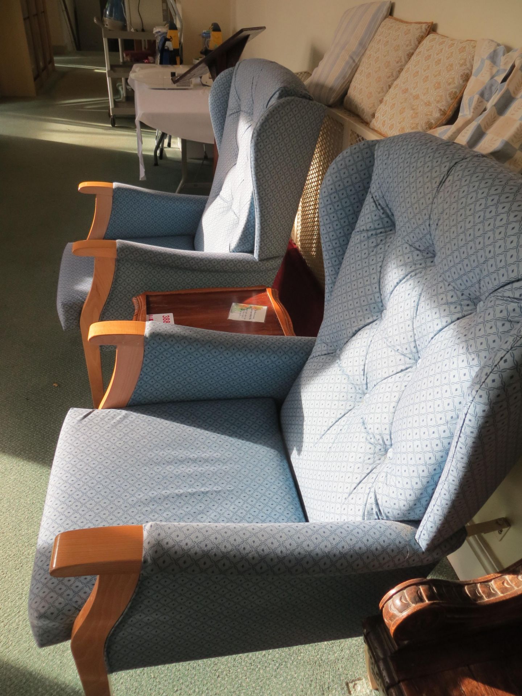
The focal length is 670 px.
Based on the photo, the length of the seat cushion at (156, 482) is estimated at 0.6 meters.
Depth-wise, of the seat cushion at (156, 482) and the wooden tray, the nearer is the seat cushion.
